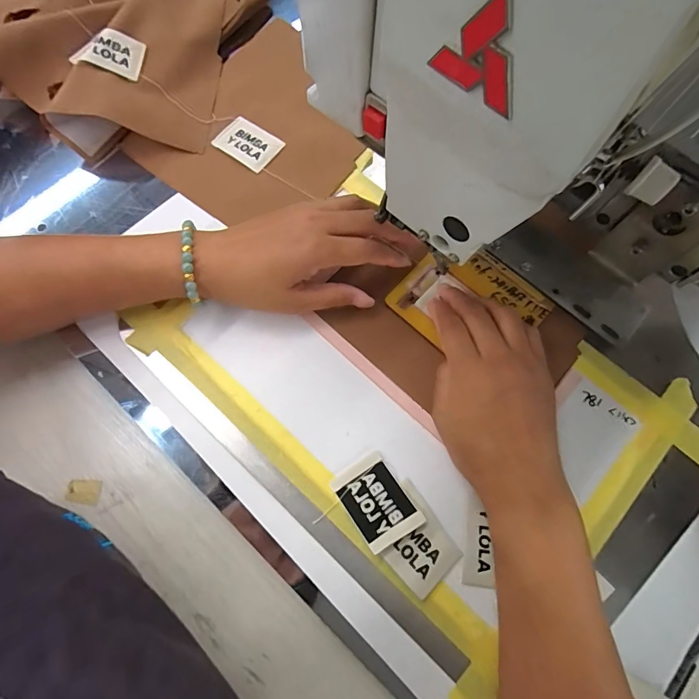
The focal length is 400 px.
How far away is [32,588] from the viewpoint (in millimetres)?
191

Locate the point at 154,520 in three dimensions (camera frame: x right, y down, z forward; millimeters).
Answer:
(-145, 128, 302)

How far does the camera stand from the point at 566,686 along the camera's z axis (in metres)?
0.21

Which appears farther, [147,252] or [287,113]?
[287,113]

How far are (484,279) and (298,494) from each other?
22.3 cm

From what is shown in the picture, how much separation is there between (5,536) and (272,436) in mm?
153

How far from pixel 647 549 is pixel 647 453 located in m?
0.07

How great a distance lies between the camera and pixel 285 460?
29.3 cm

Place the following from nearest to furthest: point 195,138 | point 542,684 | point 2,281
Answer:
point 542,684 < point 2,281 < point 195,138

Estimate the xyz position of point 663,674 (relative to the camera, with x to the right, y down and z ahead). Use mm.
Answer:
(200, 207, 257)

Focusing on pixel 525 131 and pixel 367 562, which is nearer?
pixel 525 131

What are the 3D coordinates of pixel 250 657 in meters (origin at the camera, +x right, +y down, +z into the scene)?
(-0.067, 0.208, 0.273)

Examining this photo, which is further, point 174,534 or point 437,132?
point 174,534

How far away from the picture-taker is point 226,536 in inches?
11.68

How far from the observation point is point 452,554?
0.28m

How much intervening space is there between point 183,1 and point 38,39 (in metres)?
0.14

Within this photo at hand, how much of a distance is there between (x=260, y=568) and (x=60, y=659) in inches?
5.12

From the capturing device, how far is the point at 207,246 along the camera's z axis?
29.0cm

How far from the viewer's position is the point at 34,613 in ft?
0.60

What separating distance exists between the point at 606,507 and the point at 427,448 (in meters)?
0.13

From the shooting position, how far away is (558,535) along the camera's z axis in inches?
9.13

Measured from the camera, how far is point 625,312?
0.32 meters

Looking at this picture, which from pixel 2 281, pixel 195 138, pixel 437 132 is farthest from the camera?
pixel 195 138
